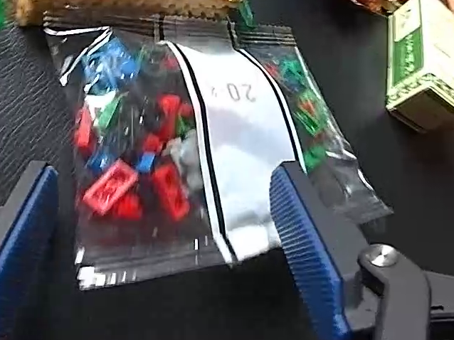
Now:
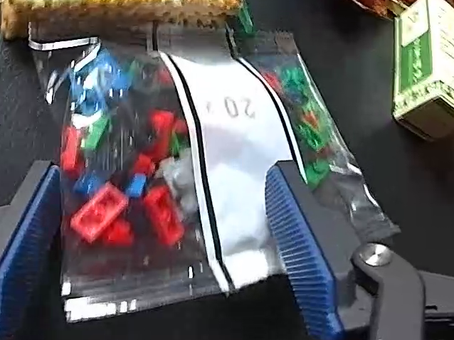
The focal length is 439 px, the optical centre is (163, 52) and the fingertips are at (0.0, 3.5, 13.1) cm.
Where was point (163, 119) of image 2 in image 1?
[170, 102]
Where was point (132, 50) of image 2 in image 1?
[140, 39]
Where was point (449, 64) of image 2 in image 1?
[440, 58]
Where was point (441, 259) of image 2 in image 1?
[435, 249]
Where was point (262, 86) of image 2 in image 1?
[262, 74]
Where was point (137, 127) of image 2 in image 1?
[146, 108]
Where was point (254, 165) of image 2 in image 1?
[255, 146]
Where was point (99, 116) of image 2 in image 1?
[111, 97]
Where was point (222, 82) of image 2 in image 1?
[225, 70]
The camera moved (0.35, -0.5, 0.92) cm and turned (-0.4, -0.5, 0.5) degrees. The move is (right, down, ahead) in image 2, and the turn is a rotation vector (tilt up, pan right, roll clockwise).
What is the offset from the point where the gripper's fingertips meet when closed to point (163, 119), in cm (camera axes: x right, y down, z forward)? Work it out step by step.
Match in image 1: (170, 102)
Lens distortion: small
Corrected for the turn = (170, 102) rotated by (0.4, 0.5, -0.5) degrees = (174, 99)
Disparity in y = 99 − 119 = -20 px
Pixels from centre = 99 − 52 = 47 px
Depth = (focal length × move down − pixels from centre × move ahead) ÷ disparity = (439 × (-0.5) − 47 × 0.92) ÷ (-20) = (-219.5 − 43.24) ÷ (-20) = -262.74 ÷ (-20) = 13.1 cm
Right of the camera = (x − centre x) × depth ÷ focal length = (163 − 163) × 13.1 ÷ 439 = 0.0 cm
Down from the camera = (y − centre y) × depth ÷ focal length = (119 − 52) × 13.1 ÷ 439 = 2.0 cm
Offset = (right, down, depth) − fingertips = (0.0, 2.0, 13.1) − (0.0, 3.5, 13.1) = (0.0, -1.5, 0.0) cm
If I closed now, would that point be between the fingertips? maybe
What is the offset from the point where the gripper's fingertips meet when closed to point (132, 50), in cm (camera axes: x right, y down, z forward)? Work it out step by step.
Match in image 1: (140, 39)
Lens distortion: small
Corrected for the turn = (140, 39) rotated by (0.4, 0.5, -0.5) degrees = (144, 36)
Disparity in y = 36 − 50 = -14 px
Pixels from centre = 36 − 52 = -16 px
Depth = (focal length × move down − pixels from centre × move ahead) ÷ disparity = (439 × (-0.5) − (-16) × 0.92) ÷ (-14) = (-219.5 − (-14.72)) ÷ (-14) = -204.78 ÷ (-14) = 14.6 cm
Right of the camera = (x − centre x) × depth ÷ focal length = (132 − 163) × 14.6 ÷ 439 = -1.0 cm
Down from the camera = (y − centre y) × depth ÷ focal length = (50 − 52) × 14.6 ÷ 439 = -0.1 cm
Offset = (right, down, depth) − fingertips = (-1.0, -0.1, 14.6) − (0.0, 3.5, 13.1) = (-1.0, -3.6, 1.5) cm
If I closed now, would that point be between the fingertips? no
